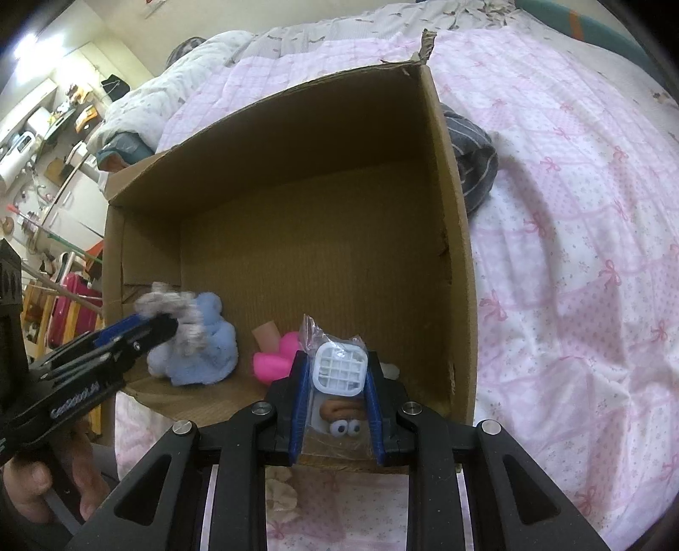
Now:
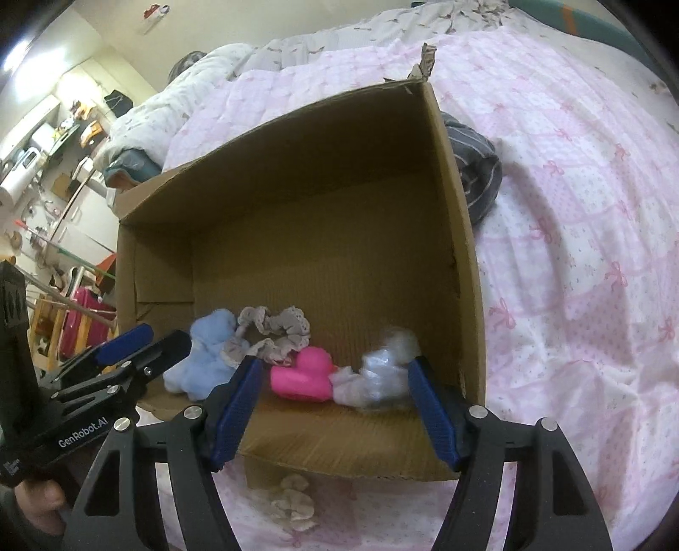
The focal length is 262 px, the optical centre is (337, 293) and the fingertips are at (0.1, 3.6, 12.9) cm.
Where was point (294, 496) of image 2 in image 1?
[277, 487]
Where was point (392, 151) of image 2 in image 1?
[386, 136]
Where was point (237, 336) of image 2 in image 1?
[222, 321]
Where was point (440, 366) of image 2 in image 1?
[428, 357]
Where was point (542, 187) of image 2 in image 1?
[538, 182]
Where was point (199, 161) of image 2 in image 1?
[191, 139]
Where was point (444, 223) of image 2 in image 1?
[437, 210]
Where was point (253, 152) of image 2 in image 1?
[247, 130]
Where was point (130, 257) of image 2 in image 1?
[118, 238]
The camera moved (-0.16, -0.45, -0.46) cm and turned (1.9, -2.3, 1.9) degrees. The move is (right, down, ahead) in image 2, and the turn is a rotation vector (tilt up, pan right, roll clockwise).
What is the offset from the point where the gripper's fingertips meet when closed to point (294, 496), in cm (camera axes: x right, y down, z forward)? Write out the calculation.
In image 1: (277, 487)
Lens distortion: too large to triangulate
Estimated depth: about 14.9 cm
Right of the camera: about -3.2 cm
Down from the camera: about 15.0 cm
From the fingertips = (right, down, depth) - fingertips = (-3.2, 15.0, 14.9) - (0.1, 3.6, 12.9) = (-3.3, 11.4, 2.0) cm
Is that point where the fingertips would close? no
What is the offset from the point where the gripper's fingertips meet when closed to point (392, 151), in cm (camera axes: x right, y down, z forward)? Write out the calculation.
In image 1: (386, 136)
Lens distortion: too large to triangulate
Estimated depth: about 14.8 cm
Right of the camera: about 3.5 cm
Down from the camera: about -9.2 cm
From the fingertips = (right, down, depth) - fingertips = (3.5, -9.2, 14.8) - (0.1, 3.6, 12.9) = (3.4, -12.8, 1.9) cm
Is that point where the fingertips would close? no
